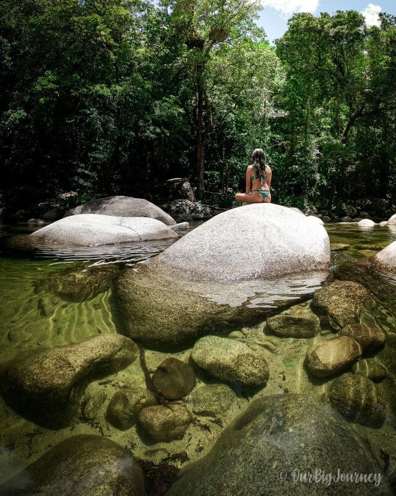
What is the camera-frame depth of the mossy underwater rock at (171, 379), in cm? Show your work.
Edges: (173, 357), (173, 400)
True span across the view: about 27.3 cm
Span in the image = 400 - 357 = 43 px
Focal length: about 320 px
Depth = focal length * true span / span in the image = 320 * 27.3 / 43 = 203.2 cm
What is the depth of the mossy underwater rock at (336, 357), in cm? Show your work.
Edges: (305, 369), (358, 343)
True span across the view: about 38.1 cm
Span in the image = sqrt((358 - 305)^2 + (369 - 343)^2) = 59 px
Depth = focal length * true span / span in the image = 320 * 38.1 / 59 = 206.6 cm
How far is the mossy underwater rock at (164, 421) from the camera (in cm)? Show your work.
Edges: (137, 421), (192, 421)
True span across the view: about 29.9 cm
Span in the image = 192 - 137 = 55 px
Depth = focal length * true span / span in the image = 320 * 29.9 / 55 = 174.0 cm
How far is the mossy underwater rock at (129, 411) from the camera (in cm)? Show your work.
Edges: (109, 423), (145, 389)
True span across the view: about 28.4 cm
Span in the image = sqrt((145 - 109)^2 + (423 - 389)^2) = 50 px
Depth = focal length * true span / span in the image = 320 * 28.4 / 50 = 181.8 cm
